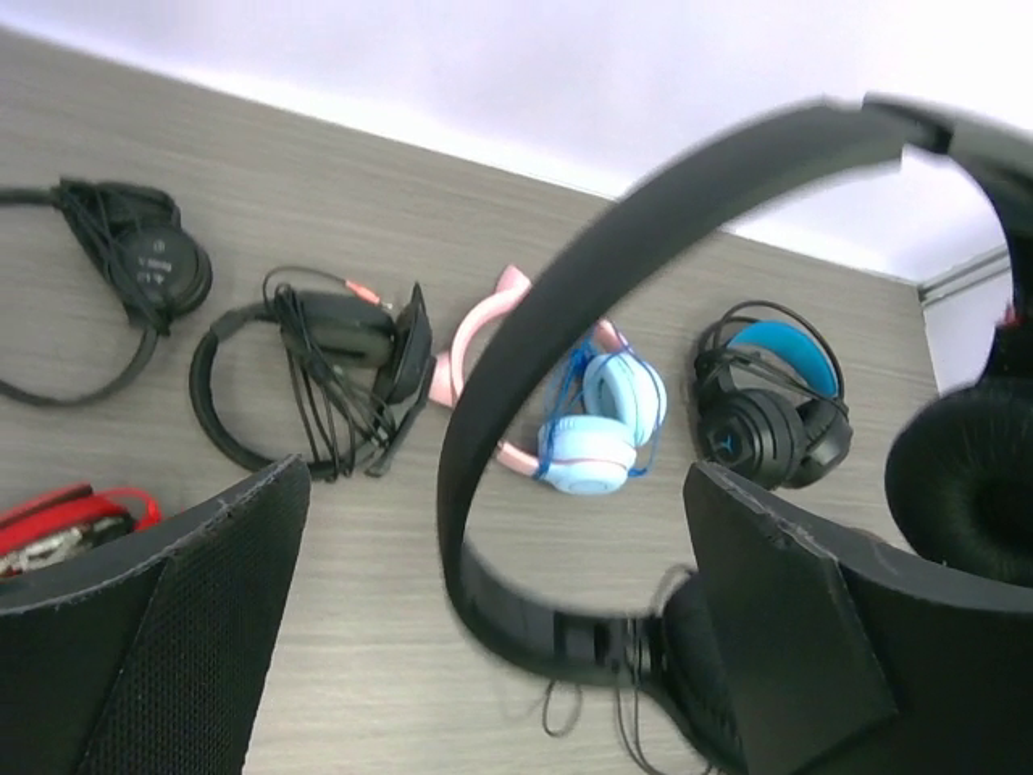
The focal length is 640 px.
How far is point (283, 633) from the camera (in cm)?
46.7
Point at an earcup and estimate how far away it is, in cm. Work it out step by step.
Pixel: (589, 451)
Edge pixels: (539, 455), (635, 455)
Span in pixels = 635 - 539 = 96 px
Physical span ≈ 8.5 cm
Depth = focal length × physical span / span in pixels = 640 × 8.5 / 96 = 56.7 cm
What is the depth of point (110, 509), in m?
0.394
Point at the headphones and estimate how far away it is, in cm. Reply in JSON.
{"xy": [155, 267], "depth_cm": 45.7}
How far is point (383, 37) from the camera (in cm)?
54.5
